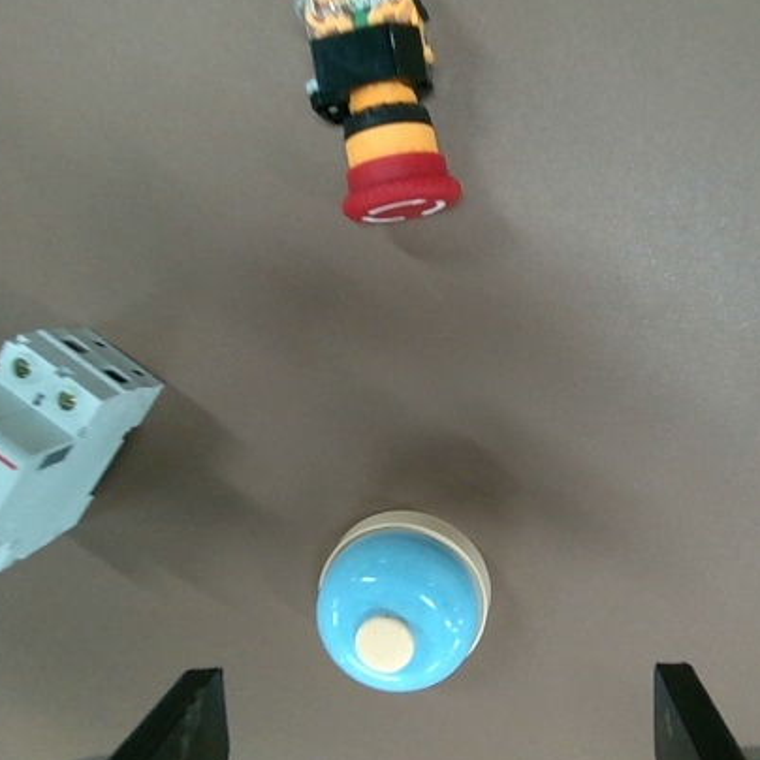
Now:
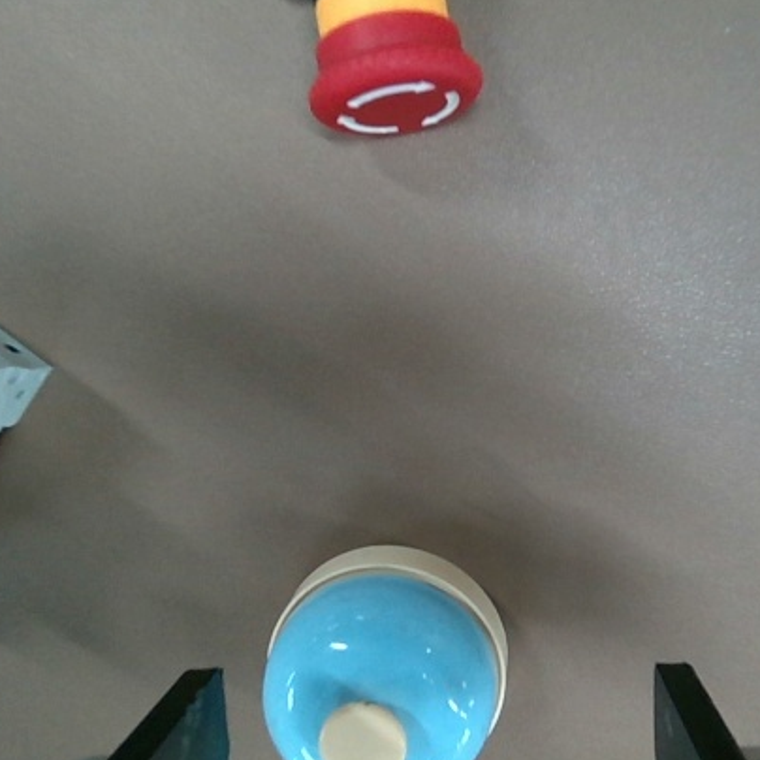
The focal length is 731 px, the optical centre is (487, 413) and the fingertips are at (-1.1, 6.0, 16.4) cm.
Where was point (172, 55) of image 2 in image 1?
[245, 164]
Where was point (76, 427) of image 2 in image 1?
[181, 426]
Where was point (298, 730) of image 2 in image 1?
[341, 637]
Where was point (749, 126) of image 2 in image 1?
[657, 208]
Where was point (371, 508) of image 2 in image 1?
[391, 484]
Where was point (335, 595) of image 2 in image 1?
[366, 545]
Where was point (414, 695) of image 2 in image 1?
[420, 613]
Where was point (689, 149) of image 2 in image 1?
[613, 225]
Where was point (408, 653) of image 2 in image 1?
[416, 585]
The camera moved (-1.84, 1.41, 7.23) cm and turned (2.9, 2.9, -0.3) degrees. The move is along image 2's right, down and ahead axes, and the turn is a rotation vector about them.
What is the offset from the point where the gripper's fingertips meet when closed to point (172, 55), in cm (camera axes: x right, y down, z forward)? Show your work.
In image 1: (245, 164)
Lens distortion: small
Corrected for the turn = (245, 164) rotated by (-2.9, -2.9, 0.3) degrees = (209, 199)
Disparity in y = 199 - 55 = 144 px
Pixels from centre = 199 - 413 = -214 px
Depth = (focal length * move down - pixels from centre * move ahead) / disparity = (731 * 1.41 - (-214) * 7.23) / 144 = (1030.71 - (-1547.22)) / 144 = 2577.93 / 144 = 17.9 cm
Right of the camera ~ -7.8 cm
Down from the camera ~ -8.9 cm
Offset = (right, down, depth) - fingertips = (-7.8, -8.9, 17.9) - (-1.1, 6.0, 16.4) = (-6.7, -14.9, 1.5) cm
Is that point where the fingertips would close? no
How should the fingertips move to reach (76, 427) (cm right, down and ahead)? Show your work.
In image 1: (181, 426)
Lens distortion: small
Corrected for the turn = (181, 426) rotated by (-2.9, -2.9, 0.3) degrees = (136, 462)
Disparity in x = 136 - 76 = 60 px
Pixels from centre = 136 - 487 = -351 px
Depth = (focal length * move right - pixels from centre * move ahead) / disparity = (731 * (-1.84) - (-351) * 7.23) / 60 = (-1345.04 - (-2537.73)) / 60 = 1192.69 / 60 = 19.9 cm
Right of the camera ~ -11.4 cm
Down from the camera ~ 0.4 cm
Offset = (right, down, depth) - fingertips = (-11.4, 0.4, 19.9) - (-1.1, 6.0, 16.4) = (-10.3, -5.6, 3.5) cm
Is that point where the fingertips would close? no
